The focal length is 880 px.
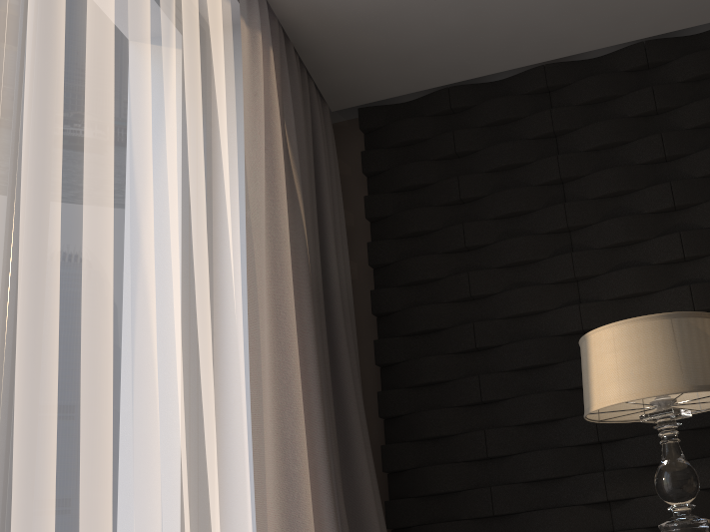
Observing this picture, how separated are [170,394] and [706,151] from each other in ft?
6.90

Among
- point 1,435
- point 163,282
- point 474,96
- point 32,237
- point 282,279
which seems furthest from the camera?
point 474,96

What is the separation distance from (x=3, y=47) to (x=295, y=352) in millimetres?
1312

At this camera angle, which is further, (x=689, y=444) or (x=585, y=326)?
(x=585, y=326)

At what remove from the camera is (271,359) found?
2596mm

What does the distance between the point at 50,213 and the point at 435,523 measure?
2.01 m

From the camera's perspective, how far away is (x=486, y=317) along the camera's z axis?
3.25m

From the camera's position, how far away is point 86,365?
5.32ft

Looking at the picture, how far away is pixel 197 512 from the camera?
6.77ft

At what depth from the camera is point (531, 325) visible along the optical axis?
318 cm

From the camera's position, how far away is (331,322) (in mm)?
3153

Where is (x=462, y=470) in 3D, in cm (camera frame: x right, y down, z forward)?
(38, 73, 311)

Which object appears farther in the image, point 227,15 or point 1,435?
point 227,15

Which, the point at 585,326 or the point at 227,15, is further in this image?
the point at 585,326

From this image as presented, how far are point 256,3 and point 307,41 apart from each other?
38cm

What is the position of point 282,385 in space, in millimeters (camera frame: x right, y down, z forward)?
(-204, 343, 2582)

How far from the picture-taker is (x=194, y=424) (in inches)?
83.0

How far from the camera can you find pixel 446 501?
3.12 metres

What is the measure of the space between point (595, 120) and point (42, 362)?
2.41 meters

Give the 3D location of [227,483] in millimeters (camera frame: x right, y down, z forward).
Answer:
(-313, 542, 2267)

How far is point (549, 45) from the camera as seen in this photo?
10.9ft

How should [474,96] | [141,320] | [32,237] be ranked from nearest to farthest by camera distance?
[32,237] < [141,320] < [474,96]

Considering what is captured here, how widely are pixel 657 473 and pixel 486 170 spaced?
1458 millimetres
